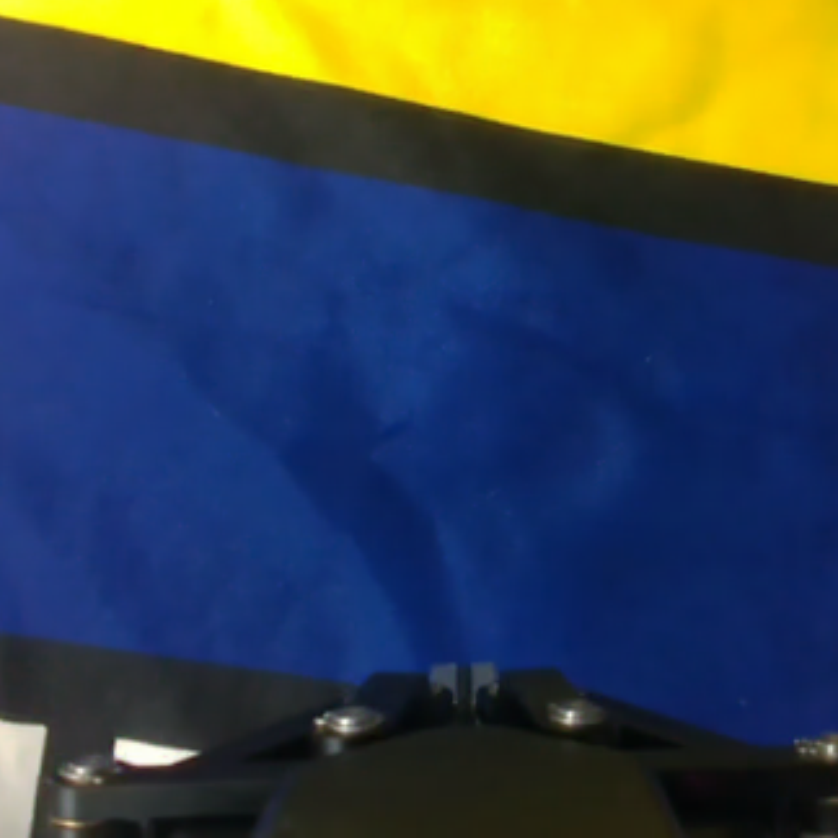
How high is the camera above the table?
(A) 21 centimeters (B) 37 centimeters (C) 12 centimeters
(B)
